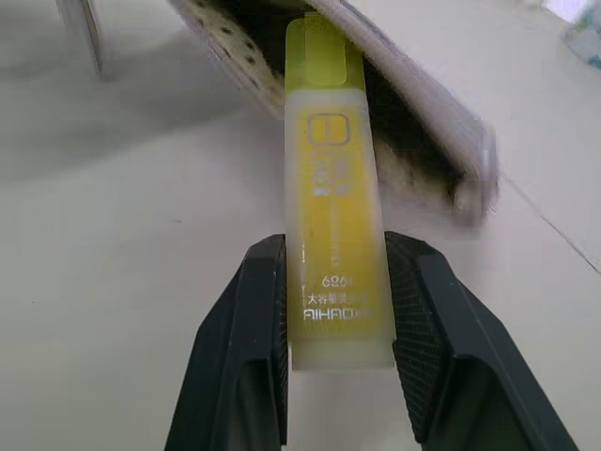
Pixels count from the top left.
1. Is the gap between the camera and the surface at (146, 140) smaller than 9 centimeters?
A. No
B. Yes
A
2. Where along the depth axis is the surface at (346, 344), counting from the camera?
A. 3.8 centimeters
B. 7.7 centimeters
B
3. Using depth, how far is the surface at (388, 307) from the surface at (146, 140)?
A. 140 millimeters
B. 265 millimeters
A
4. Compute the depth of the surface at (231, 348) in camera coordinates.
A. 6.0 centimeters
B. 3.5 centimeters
A
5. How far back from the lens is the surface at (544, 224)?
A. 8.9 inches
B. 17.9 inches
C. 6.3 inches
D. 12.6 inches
A
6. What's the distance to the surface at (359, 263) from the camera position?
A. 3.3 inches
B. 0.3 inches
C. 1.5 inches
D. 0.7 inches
A
